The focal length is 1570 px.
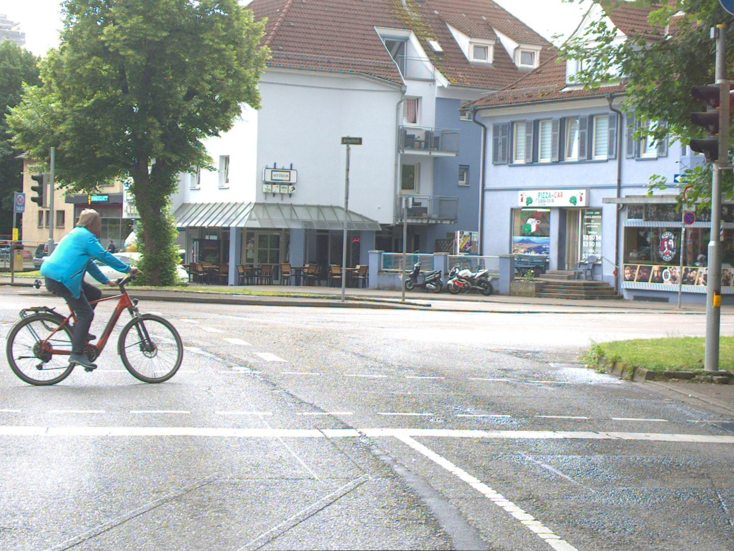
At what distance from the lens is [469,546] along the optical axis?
7.89m

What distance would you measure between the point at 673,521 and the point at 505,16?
217 ft

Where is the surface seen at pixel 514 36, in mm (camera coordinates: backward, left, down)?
(-72070, -6789, -10918)

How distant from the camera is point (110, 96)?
155 ft

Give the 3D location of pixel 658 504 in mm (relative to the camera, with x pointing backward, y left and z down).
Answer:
(-9322, -1730, 1349)

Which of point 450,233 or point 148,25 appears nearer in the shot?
point 148,25

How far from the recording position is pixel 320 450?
1156 centimetres

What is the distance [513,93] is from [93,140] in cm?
2285

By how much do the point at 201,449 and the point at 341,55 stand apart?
55.2 m

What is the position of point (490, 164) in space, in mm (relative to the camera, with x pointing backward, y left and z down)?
(-69261, -5431, -4855)

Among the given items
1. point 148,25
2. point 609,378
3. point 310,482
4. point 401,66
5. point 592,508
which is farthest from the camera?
point 401,66

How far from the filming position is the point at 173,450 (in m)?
11.2

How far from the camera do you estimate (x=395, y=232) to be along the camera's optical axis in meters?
72.9

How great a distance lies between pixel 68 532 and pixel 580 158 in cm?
5148

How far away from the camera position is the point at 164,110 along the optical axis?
4438 centimetres

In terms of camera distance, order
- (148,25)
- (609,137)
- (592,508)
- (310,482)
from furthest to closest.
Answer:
(609,137) > (148,25) > (310,482) > (592,508)

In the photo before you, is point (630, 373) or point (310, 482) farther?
point (630, 373)

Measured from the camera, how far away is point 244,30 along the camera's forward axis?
136 feet

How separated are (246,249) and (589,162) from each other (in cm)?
1557

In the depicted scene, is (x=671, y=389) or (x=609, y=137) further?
(x=609, y=137)

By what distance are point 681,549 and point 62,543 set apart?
10.2 ft

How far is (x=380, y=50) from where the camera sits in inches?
2639

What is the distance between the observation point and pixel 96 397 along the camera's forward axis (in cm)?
1474
